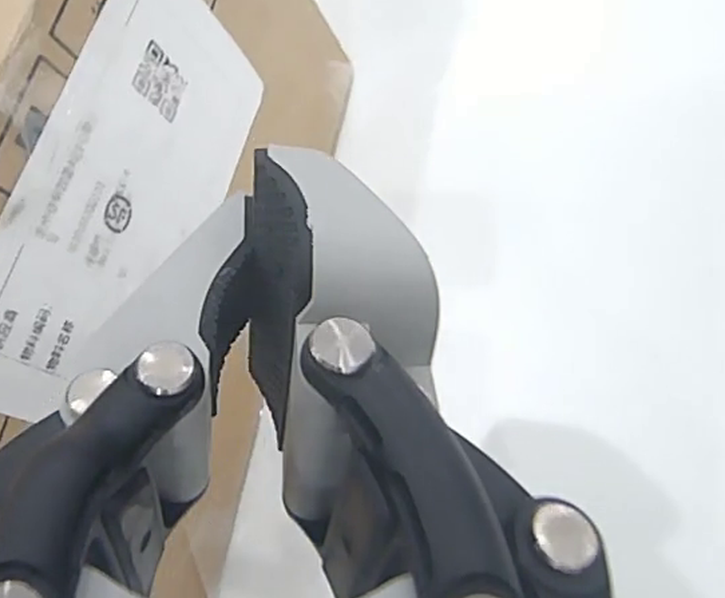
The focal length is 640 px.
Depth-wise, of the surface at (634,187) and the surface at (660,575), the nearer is the surface at (660,575).
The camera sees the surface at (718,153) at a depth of 22.5 cm.
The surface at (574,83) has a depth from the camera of 25.0 cm.
